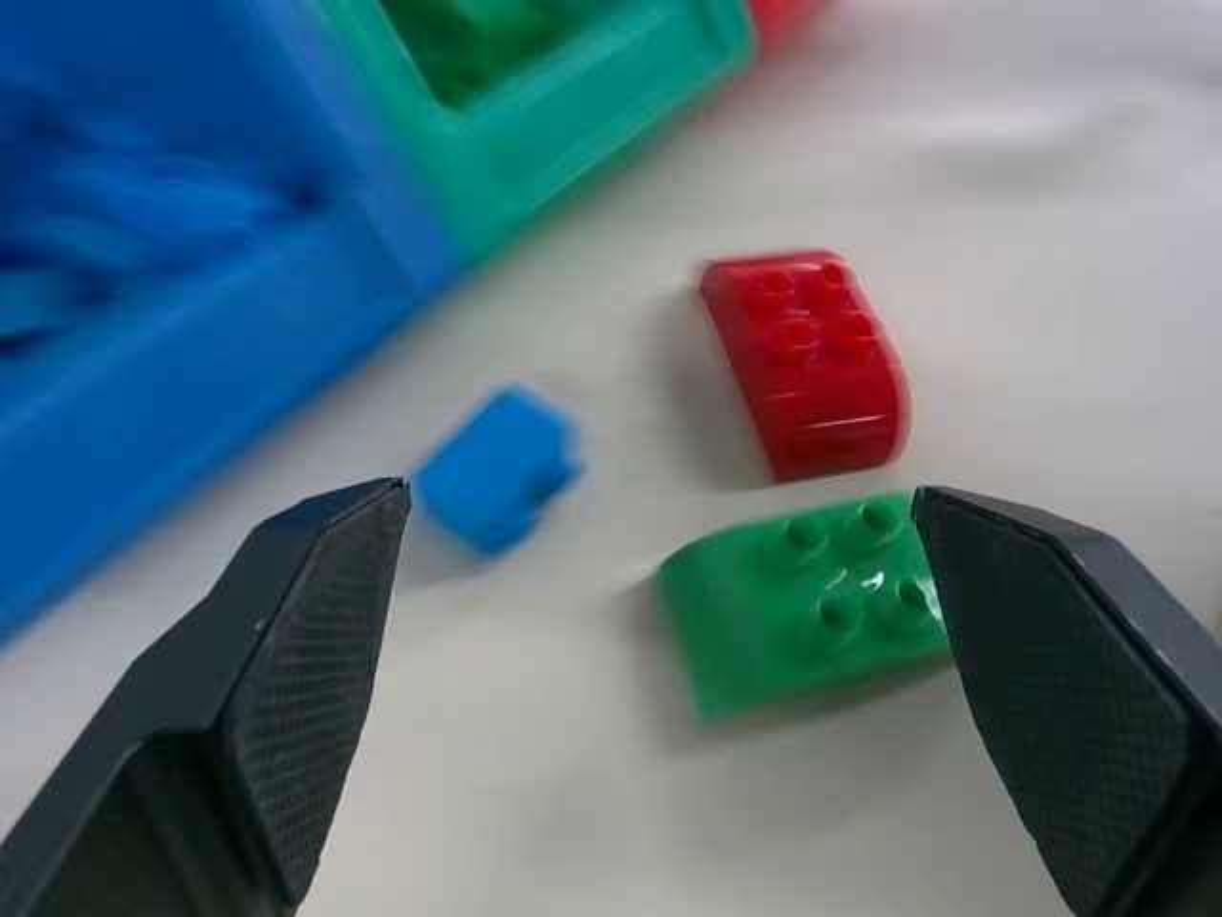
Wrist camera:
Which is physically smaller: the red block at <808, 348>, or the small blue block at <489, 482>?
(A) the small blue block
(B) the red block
A
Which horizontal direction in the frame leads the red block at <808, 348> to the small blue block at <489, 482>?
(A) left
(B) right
A
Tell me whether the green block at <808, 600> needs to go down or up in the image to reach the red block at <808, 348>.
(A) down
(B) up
B
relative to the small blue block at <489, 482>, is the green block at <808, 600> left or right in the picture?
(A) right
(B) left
A
